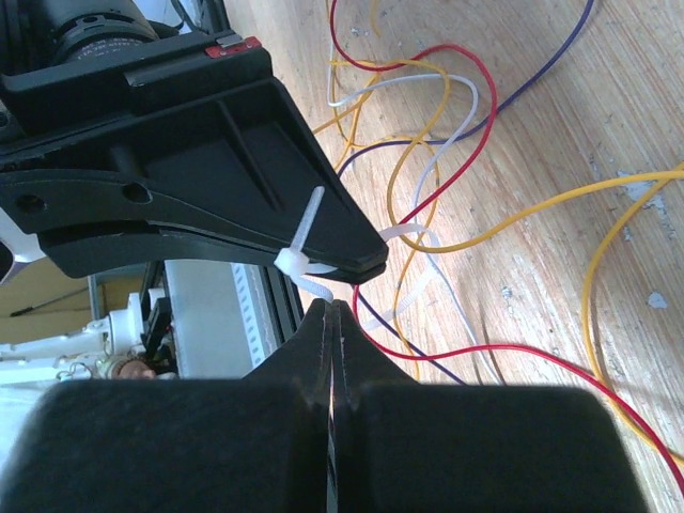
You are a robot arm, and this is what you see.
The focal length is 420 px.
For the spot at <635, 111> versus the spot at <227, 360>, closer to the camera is the spot at <635, 111>.
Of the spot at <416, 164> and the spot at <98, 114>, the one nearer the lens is the spot at <98, 114>.
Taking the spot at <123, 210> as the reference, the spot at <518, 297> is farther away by 3.5 centimetres.
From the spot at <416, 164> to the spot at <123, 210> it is 14.1 centimetres.
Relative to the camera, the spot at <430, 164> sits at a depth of 19.6 centimetres.
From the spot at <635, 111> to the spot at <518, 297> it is 7.8 centimetres.
